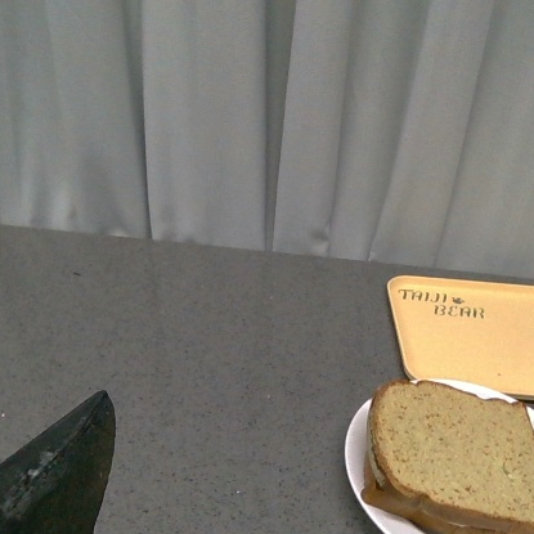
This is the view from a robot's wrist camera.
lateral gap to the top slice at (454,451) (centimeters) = 12.0 right
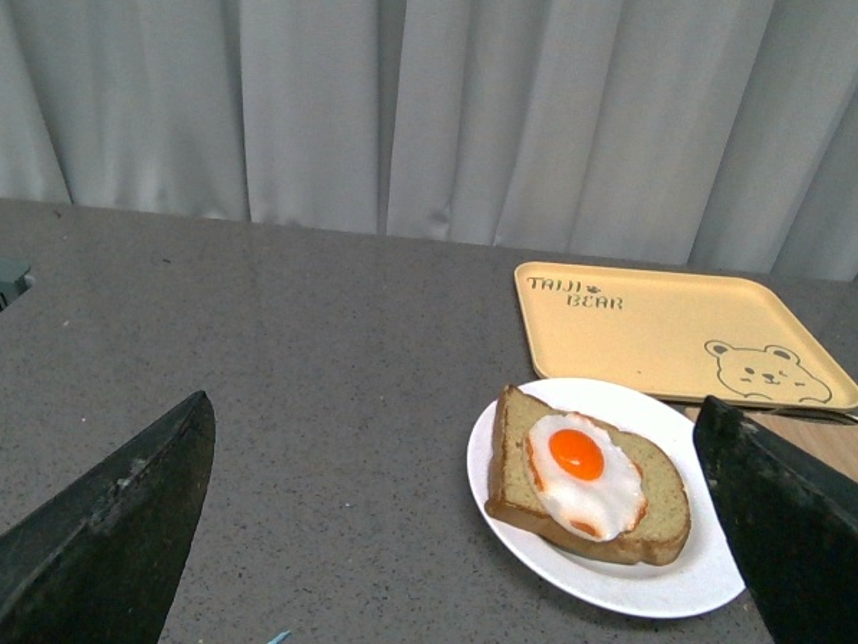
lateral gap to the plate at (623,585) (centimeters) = 13.0 right
